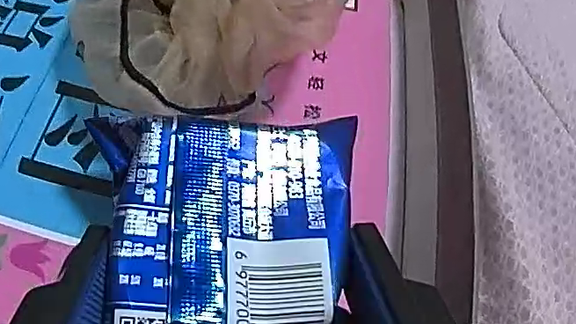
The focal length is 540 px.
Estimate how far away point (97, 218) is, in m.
0.149
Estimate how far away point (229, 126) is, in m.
0.125
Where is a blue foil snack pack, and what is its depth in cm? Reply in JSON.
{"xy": [231, 219], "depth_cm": 11.1}
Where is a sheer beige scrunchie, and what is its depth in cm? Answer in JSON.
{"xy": [173, 28], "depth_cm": 15.9}
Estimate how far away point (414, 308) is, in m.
0.083
